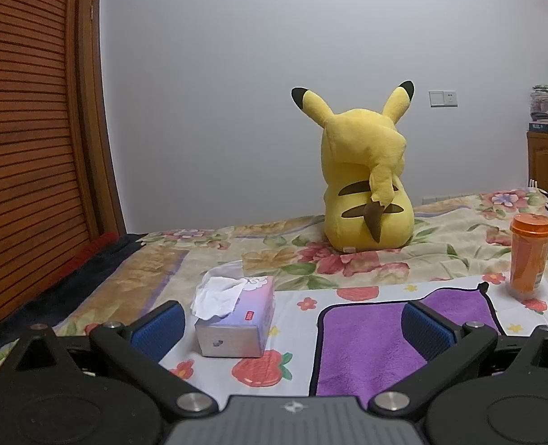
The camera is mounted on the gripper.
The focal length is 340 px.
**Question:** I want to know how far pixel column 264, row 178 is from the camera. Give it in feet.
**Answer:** 6.0

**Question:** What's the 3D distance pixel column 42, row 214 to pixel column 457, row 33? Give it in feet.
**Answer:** 6.9

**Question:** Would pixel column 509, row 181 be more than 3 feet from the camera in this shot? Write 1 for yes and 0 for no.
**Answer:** 1

